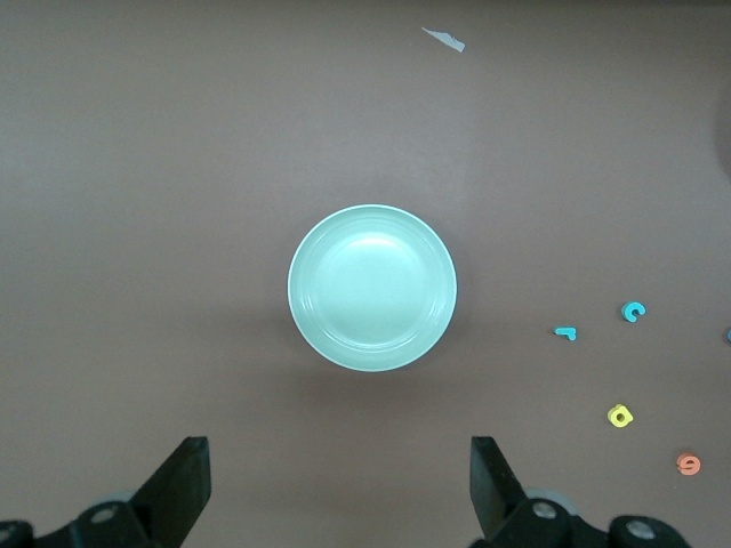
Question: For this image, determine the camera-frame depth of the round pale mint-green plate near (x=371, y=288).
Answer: Around 54.0 centimetres.

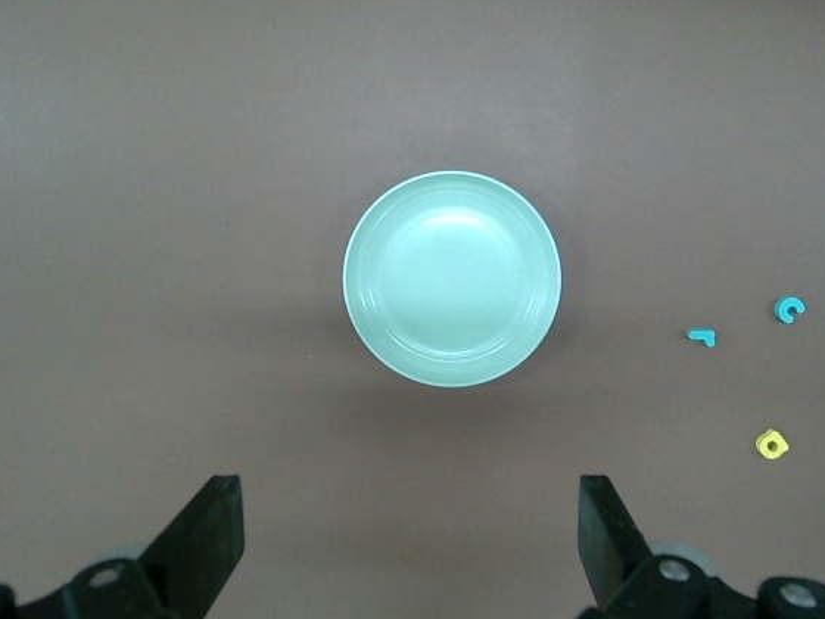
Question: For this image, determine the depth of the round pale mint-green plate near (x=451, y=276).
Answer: Around 53.8 centimetres.

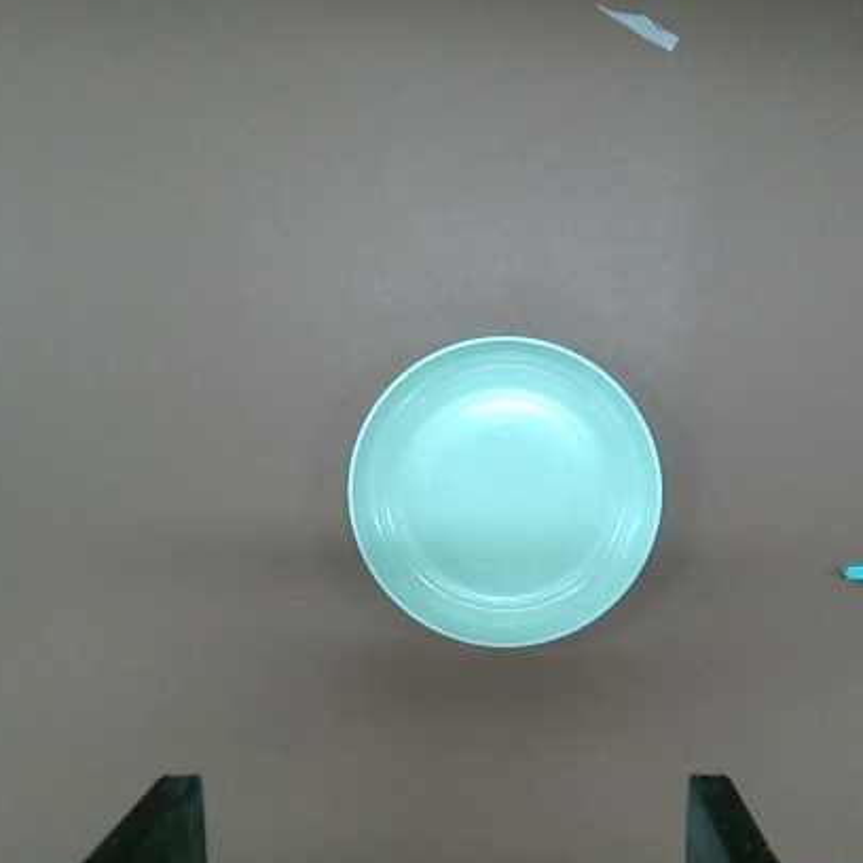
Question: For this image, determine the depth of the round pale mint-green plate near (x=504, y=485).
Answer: Around 53.7 centimetres.

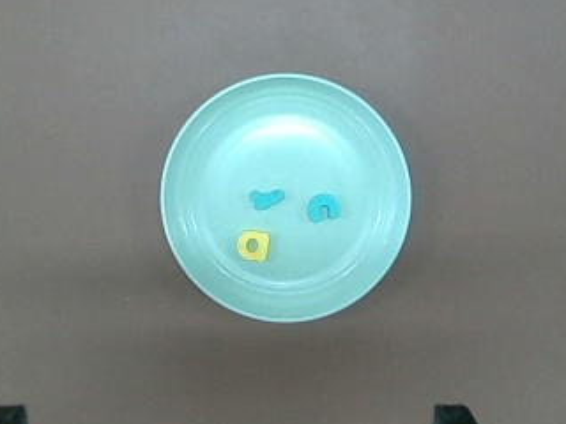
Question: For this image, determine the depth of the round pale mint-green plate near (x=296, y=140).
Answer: Around 55.9 centimetres.

